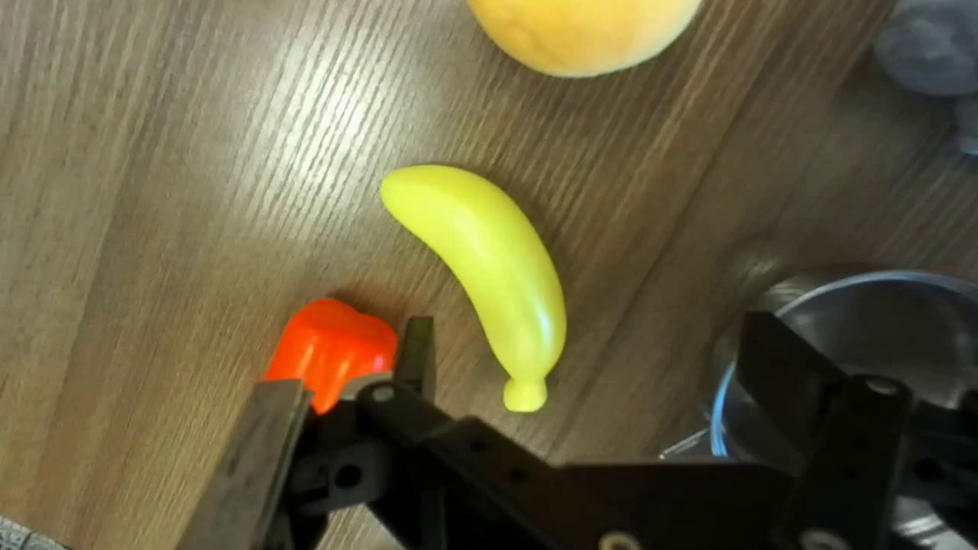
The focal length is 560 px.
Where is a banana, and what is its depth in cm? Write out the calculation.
Pixel: (453, 208)
Edge pixels: (428, 165), (551, 369)
Size in pixels = sqrt((551 - 428)^2 + (369 - 165)^2) = 238 px
Actual size: about 8.6 cm
Depth = focal length * actual size / size in pixels = 560 * 8.6 / 238 = 20.2 cm
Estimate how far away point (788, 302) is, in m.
0.195
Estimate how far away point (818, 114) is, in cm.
18.5
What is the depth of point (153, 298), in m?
0.227
